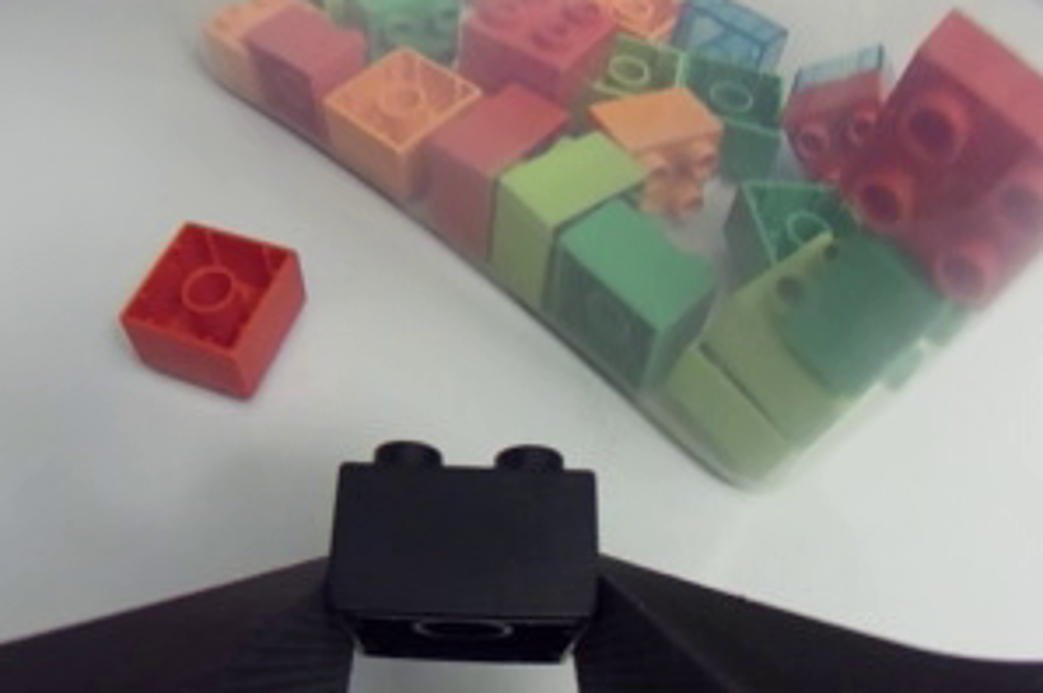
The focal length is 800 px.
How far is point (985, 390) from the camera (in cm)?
19.3
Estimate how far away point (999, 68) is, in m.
0.071
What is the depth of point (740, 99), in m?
0.105
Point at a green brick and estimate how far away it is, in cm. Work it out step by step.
Pixel: (631, 281)
Edge pixels: (560, 237), (687, 342)
Apparent span = √((687 − 560)² + (342 − 237)²) = 165 px
Real span ≈ 3.4 cm
Depth = focal length × real span ÷ apparent span = 800 × 3.4 ÷ 165 = 16.5 cm
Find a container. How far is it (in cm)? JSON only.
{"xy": [740, 36], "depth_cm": 9.6}
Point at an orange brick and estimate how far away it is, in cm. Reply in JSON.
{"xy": [390, 106], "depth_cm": 18.1}
